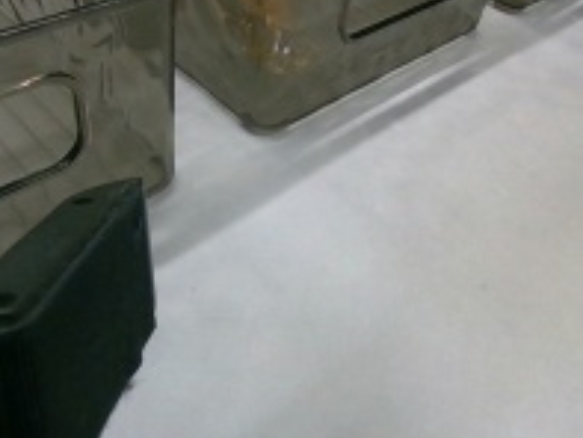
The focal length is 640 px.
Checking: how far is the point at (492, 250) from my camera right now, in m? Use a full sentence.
The z-distance from the camera to the point at (492, 250) is 0.219 m.
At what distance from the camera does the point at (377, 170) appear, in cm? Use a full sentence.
The point at (377, 170) sits 23.9 cm from the camera.
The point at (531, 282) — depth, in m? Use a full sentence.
The camera is separated from the point at (531, 282) by 0.211 m.
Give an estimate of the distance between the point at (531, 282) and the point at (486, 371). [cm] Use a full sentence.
From the point at (531, 282) to the point at (486, 371) it is 4.0 cm.
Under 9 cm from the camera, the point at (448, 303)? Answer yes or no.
no
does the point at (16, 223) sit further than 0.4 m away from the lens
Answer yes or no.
no
